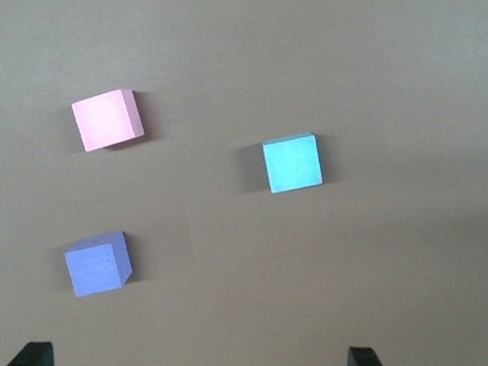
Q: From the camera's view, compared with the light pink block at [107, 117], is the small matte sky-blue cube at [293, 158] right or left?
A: Right.
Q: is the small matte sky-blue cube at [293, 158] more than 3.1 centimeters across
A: Yes.
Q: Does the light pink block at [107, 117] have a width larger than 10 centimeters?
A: No.
